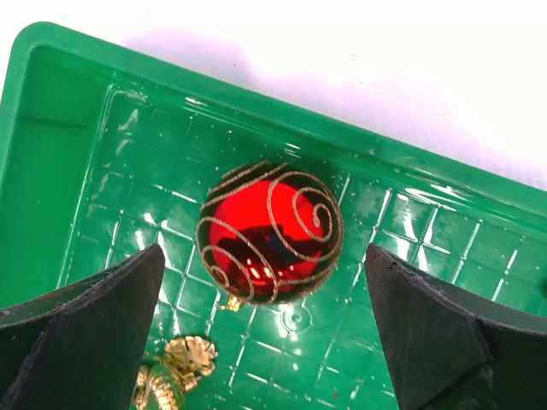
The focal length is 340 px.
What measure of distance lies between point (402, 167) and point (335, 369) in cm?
15.0

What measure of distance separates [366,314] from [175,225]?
140 mm

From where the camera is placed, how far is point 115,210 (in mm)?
230

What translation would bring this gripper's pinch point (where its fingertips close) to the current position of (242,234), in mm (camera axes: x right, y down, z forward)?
(-10, -8, 2)

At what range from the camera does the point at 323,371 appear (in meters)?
0.227

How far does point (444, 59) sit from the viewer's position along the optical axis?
0.645 ft

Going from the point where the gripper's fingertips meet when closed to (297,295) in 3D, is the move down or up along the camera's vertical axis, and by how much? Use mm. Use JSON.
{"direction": "down", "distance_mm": 23}

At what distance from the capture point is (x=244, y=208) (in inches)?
6.03

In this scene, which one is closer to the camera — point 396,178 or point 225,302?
point 396,178

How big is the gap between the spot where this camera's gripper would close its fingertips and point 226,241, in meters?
0.019

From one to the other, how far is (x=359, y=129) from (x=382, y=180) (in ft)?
0.227

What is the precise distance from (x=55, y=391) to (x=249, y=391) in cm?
18.7

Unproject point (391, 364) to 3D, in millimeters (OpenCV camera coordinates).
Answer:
(42, 55, 118)

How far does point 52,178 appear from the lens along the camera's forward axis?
0.203m

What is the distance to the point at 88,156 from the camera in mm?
224

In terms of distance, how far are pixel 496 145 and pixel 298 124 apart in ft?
0.438

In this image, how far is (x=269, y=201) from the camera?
0.152 m

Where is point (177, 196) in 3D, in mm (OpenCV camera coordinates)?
(-64, -7, 223)

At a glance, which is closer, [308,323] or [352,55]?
[352,55]

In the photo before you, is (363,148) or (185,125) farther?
(185,125)

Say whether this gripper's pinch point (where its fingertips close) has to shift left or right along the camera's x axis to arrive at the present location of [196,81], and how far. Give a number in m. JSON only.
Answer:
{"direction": "left", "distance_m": 0.032}

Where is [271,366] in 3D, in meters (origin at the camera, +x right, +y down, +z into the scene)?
(-0.001, 0.111, 0.232)

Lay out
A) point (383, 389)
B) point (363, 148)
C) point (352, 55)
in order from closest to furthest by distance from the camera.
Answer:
point (363, 148)
point (352, 55)
point (383, 389)

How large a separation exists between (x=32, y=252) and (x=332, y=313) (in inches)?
7.73

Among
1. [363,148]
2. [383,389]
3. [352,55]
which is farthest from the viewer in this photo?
[383,389]

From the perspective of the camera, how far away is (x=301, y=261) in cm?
15.3

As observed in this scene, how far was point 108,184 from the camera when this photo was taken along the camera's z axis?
22.8 centimetres
